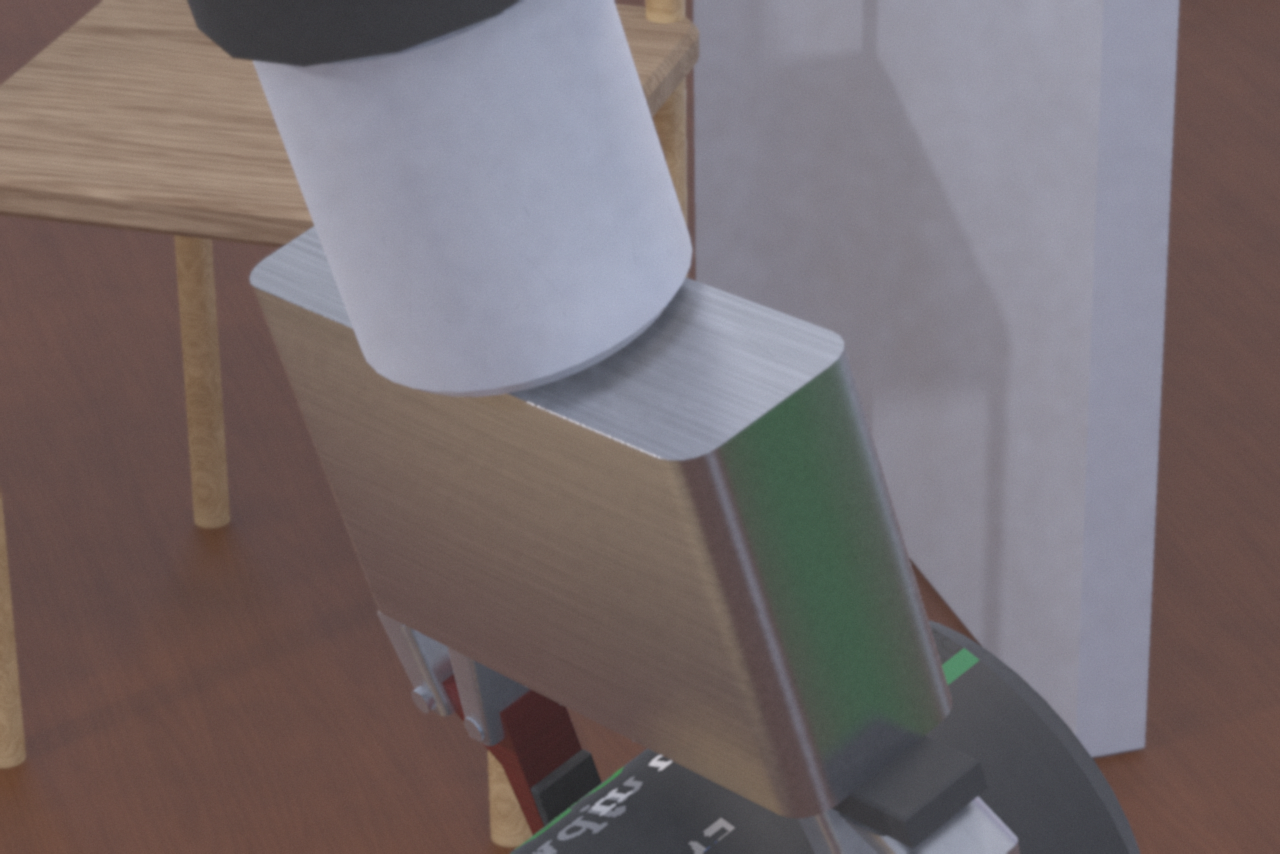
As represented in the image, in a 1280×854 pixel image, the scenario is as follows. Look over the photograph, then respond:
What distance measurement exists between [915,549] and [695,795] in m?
2.517

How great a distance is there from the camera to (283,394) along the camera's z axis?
3.458 meters

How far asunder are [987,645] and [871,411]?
0.256m

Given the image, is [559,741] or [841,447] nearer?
[841,447]

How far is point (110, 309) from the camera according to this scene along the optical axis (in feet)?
11.869

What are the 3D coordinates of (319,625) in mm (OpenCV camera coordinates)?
(-241, 149, 3098)

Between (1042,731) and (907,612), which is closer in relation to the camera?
(907,612)

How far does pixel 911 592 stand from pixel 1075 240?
7.163 ft

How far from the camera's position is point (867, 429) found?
57.8 cm

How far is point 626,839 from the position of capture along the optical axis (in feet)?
2.117

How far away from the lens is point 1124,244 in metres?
2.731

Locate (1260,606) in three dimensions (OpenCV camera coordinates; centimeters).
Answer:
(46.7, 13.5, 310.4)

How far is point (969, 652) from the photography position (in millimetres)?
664

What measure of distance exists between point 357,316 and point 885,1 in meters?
2.478

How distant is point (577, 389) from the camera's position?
0.582 metres

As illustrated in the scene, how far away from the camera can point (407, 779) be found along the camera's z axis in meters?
2.896

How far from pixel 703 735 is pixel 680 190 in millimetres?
2407

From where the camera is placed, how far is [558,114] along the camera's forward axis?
566 mm

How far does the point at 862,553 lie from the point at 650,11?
2.376m

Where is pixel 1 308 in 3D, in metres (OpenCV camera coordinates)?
(-0.561, -0.104, 3.623)
